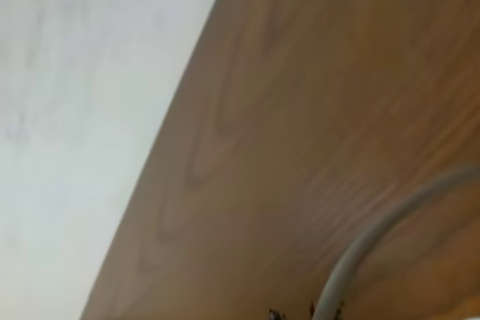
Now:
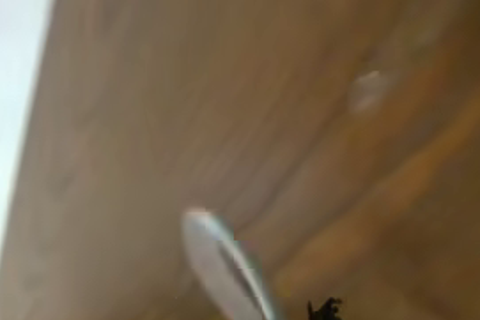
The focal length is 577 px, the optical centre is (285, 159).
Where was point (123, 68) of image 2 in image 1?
[281, 87]
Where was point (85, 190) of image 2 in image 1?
[220, 195]
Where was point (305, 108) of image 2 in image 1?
out of view
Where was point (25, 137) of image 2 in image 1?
[160, 133]
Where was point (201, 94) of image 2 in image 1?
[368, 126]
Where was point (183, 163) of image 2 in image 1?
[337, 189]
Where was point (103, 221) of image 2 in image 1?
[235, 228]
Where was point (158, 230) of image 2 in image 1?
[298, 248]
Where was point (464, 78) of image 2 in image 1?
out of view
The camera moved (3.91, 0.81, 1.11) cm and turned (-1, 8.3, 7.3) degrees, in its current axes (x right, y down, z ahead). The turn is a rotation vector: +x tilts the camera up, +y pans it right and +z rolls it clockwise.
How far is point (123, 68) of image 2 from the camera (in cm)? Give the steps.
In image 1: (281, 87)
Lens distortion: small
Corrected for the turn = (281, 87) rotated by (1, -8.3, -7.3) degrees = (187, 82)
Disparity in x = 187 − 123 = 64 px
Pixels from centre = 187 − 285 = -98 px
Depth = (focal length × move right − pixels from centre × move ahead) ÷ disparity = (577 × 3.91 − (-98) × 1.11) ÷ 64 = (2256.07 − (-108.78)) ÷ 64 = 2364.85 ÷ 64 = 37.0 cm
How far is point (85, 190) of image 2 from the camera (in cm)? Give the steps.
In image 1: (220, 195)
Lens distortion: small
Corrected for the turn = (220, 195) rotated by (1, -8.3, -7.3) degrees = (138, 199)
Disparity in x = 138 − 85 = 53 px
Pixels from centre = 138 − 285 = -147 px
Depth = (focal length × move right − pixels from centre × move ahead) ÷ disparity = (577 × 3.91 − (-147) × 1.11) ÷ 53 = (2256.07 − (-163.17)) ÷ 53 = 2419.24 ÷ 53 = 45.6 cm
